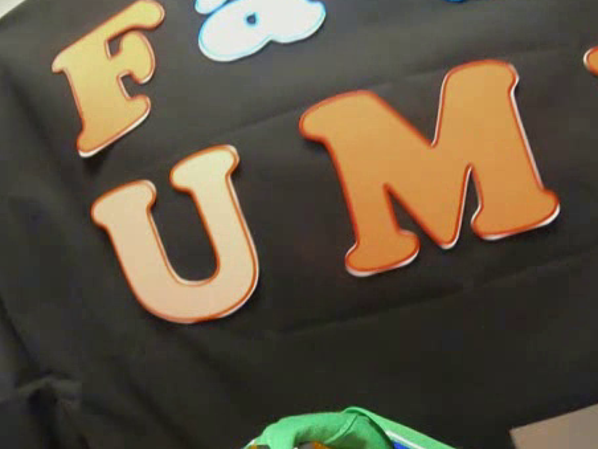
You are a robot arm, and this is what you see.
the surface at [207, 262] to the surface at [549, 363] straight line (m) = 0.669
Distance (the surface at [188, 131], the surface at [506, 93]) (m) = 0.555
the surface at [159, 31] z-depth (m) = 0.727
